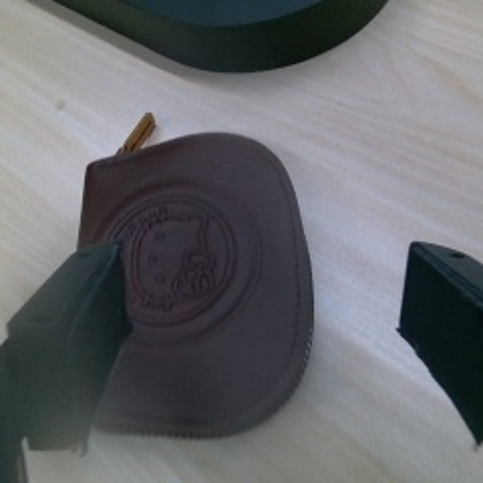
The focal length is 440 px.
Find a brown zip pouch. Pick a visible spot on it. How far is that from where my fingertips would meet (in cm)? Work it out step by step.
Where the fingertips would meet: at (259, 266), depth ≈ 11.2 cm
Brown zip pouch: at (192, 198), depth ≈ 16.1 cm
Forward = object depth - fingertip depth = 16.1 - 11.2 = 4.9 cm
Right of the fingertips ≈ -2.1 cm
Down from the fingertips ≈ -2.2 cm
Straight-line distance = sqrt(forward^2 + right^2 + down^2) = sqrt(4.9^2 + (-2.1)^2 + (-2.2)^2) = 5.8 cm
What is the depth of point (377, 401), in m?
0.15
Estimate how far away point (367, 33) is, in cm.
20.4
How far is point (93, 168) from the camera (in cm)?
17.8
